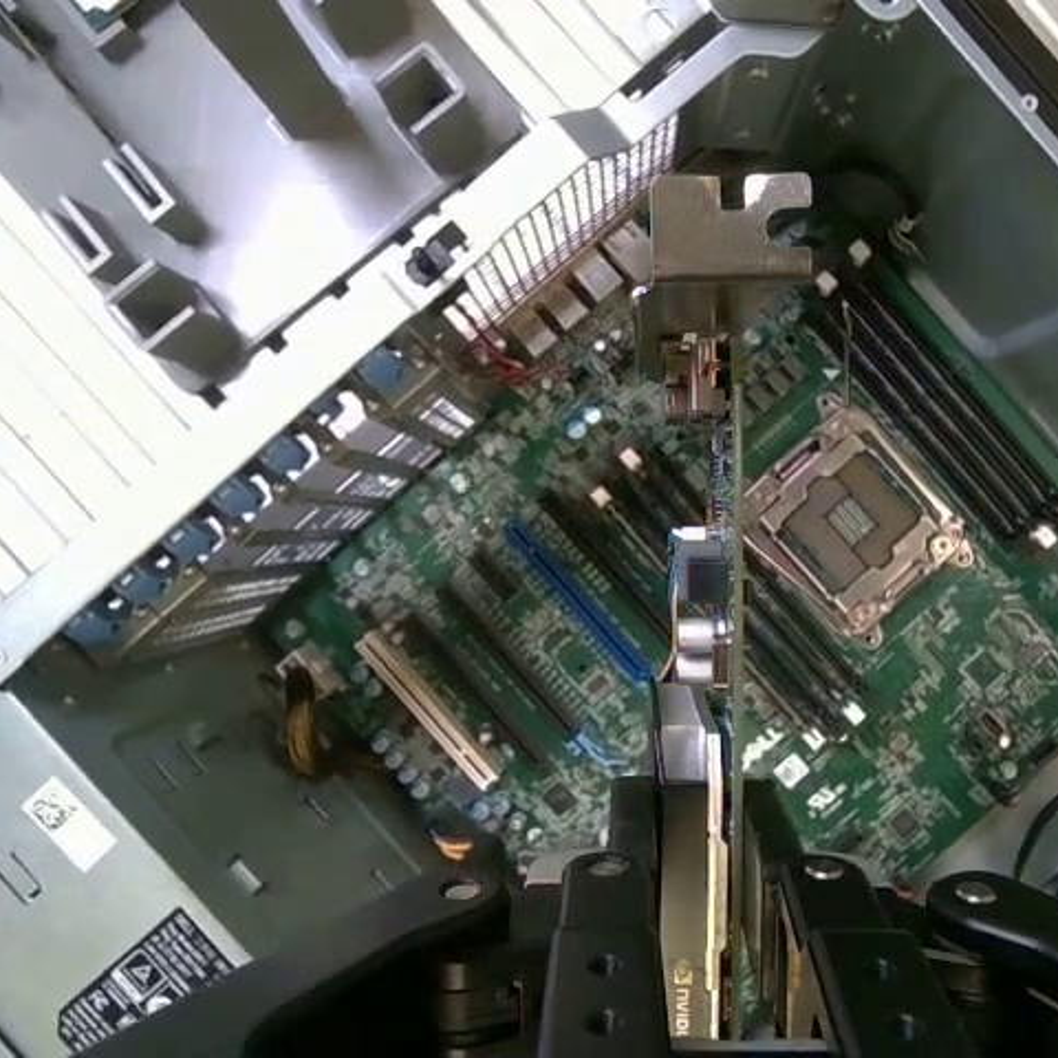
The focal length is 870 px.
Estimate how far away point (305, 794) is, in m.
0.34
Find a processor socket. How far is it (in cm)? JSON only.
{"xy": [849, 519], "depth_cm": 39.0}
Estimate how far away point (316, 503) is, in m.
0.31
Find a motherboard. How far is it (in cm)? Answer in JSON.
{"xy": [929, 655], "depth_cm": 39.3}
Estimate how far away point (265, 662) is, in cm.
38.6
